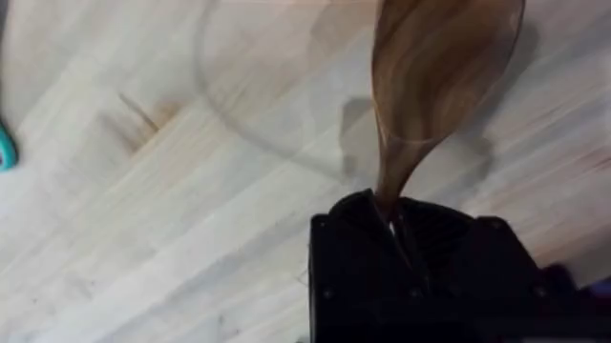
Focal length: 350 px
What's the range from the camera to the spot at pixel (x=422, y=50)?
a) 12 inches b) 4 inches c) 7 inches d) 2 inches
c)
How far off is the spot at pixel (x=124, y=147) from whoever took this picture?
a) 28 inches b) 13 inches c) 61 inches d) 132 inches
b)
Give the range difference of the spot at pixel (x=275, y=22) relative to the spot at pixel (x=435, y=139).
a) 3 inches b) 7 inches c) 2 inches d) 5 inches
a)
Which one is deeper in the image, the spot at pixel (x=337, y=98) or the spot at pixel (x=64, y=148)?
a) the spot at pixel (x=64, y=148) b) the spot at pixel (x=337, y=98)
a)
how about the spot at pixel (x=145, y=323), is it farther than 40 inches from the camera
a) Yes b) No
b)
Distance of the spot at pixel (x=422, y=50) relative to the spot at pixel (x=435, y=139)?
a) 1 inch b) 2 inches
b)
